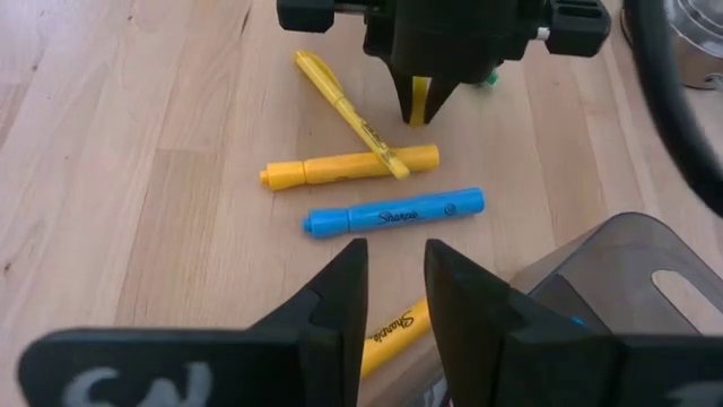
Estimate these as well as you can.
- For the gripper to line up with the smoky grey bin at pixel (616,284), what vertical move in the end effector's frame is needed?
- 66 millimeters down
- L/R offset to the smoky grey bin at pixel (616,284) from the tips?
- 145 millimeters right
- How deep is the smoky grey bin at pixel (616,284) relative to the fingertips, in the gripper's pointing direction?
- around 94 millimeters
